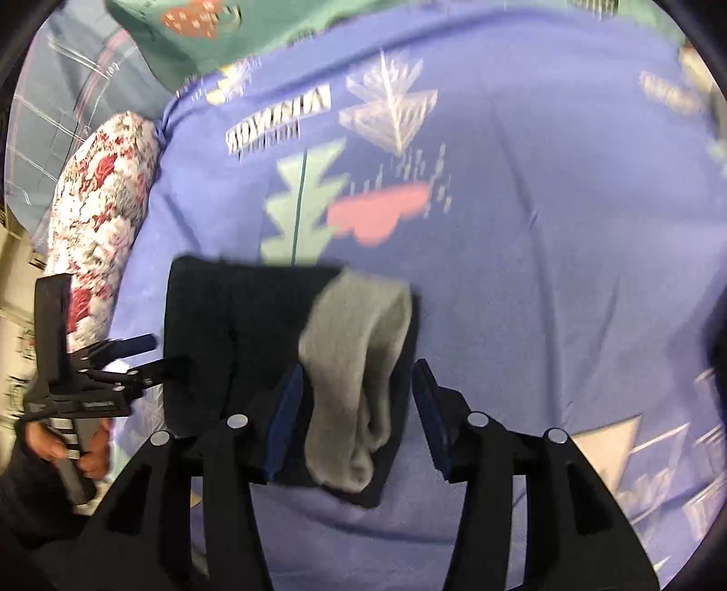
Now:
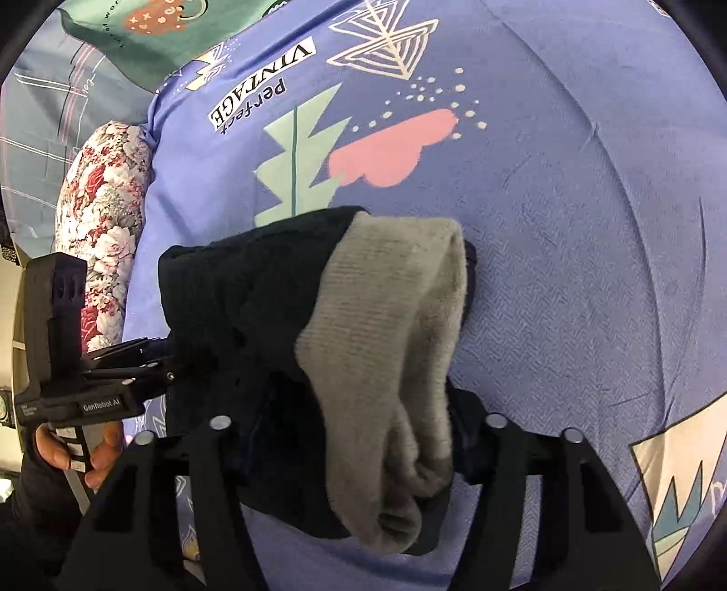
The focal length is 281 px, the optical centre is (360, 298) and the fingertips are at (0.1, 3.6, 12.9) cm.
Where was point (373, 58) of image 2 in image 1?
[377, 121]
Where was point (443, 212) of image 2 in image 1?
[407, 268]
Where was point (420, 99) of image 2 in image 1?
[407, 168]
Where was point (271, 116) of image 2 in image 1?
[284, 154]
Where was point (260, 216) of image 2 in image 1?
[265, 245]
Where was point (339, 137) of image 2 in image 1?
[339, 190]
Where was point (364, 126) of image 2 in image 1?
[360, 184]
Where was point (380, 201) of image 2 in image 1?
[363, 252]
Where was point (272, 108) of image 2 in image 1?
[285, 148]
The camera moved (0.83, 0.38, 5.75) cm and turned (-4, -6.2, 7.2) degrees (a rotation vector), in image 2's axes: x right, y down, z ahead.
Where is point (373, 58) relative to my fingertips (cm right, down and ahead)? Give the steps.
Match in image 1: (377, 121)
Lens distortion: too large to triangulate
Estimated depth ≈ 16.9 cm
Right of the camera ≈ 1.1 cm
Down from the camera ≈ -19.9 cm
From the fingertips = (right, down, depth) - fingertips = (1.1, -19.9, 16.9) - (0.1, 3.6, 12.9) = (1.0, -23.5, 4.0) cm
Between the fingers? no
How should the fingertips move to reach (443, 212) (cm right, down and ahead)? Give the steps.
Match in image 1: (407, 268)
Lens distortion: too large to triangulate
Estimated depth ≈ 13.2 cm
Right of the camera ≈ 4.2 cm
Down from the camera ≈ -4.3 cm
From the fingertips = (right, down, depth) - fingertips = (4.2, -4.3, 13.2) - (0.1, 3.6, 12.9) = (4.1, -7.9, 0.3) cm
Between the fingers? no
